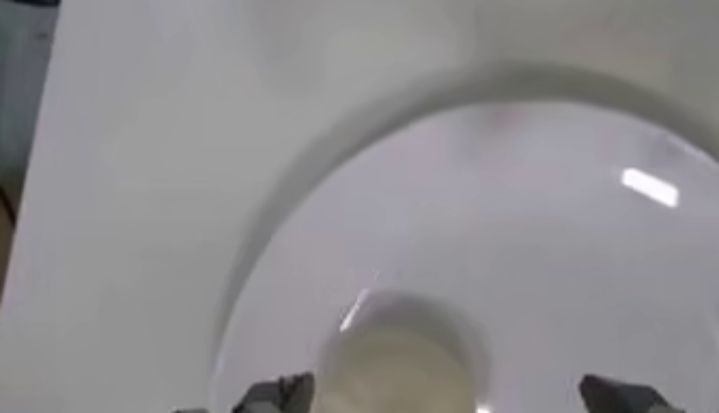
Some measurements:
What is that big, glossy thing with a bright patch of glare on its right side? a white plate
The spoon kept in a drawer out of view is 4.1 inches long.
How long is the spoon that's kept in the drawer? 4.1 inches
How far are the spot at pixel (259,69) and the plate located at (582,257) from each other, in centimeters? It's about 19.3 centimeters.
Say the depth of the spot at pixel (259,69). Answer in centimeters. About 37.1 centimeters from the camera.
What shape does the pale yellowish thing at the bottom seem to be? It looks round.
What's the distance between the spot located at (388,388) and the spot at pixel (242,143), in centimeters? They're about 14.5 centimeters apart.
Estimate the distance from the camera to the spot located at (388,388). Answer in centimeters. Maybe 32.7 centimeters.
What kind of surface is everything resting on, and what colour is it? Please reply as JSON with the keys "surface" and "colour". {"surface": "tabletop", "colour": "white"}
